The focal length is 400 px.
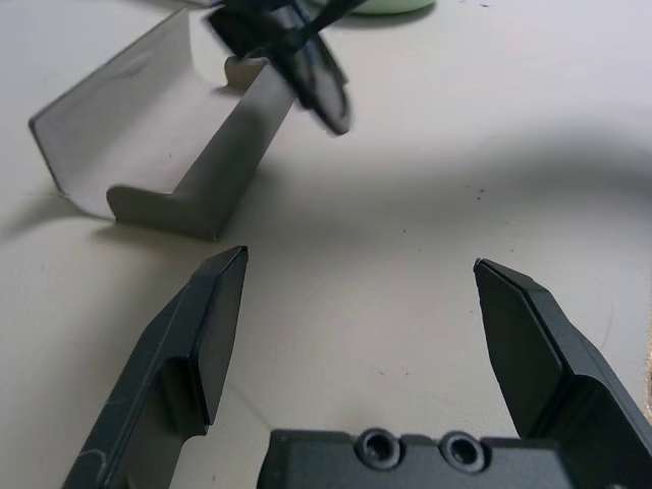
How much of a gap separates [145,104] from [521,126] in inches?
11.55

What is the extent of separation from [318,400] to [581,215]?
212mm

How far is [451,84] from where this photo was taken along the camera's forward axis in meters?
0.365

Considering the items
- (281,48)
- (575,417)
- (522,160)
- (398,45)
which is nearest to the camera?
(575,417)

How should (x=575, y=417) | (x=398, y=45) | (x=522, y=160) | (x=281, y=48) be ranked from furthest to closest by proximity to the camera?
(x=398, y=45)
(x=522, y=160)
(x=281, y=48)
(x=575, y=417)

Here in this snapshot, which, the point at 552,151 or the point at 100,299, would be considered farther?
the point at 552,151

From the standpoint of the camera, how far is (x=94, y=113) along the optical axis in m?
0.245

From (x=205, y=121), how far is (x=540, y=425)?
29.8cm

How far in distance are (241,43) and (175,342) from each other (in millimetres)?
155

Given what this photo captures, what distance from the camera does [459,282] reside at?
225 millimetres

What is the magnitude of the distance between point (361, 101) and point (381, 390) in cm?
24.5

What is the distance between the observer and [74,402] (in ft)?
0.570

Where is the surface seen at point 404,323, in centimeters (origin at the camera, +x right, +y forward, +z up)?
(4.1, 20.7, -3.9)

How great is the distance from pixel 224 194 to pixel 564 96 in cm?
32.0

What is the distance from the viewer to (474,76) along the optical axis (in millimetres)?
375

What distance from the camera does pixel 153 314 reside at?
0.204m

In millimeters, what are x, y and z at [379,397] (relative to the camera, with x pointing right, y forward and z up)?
(24, 182, -69)

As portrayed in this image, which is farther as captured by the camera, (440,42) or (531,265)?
(440,42)

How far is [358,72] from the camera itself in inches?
14.55

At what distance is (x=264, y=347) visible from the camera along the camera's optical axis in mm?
195

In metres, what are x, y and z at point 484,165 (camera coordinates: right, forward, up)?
(0.116, 0.293, 0.060)

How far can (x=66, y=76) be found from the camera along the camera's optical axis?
33.8 cm

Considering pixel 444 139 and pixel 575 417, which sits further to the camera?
pixel 444 139
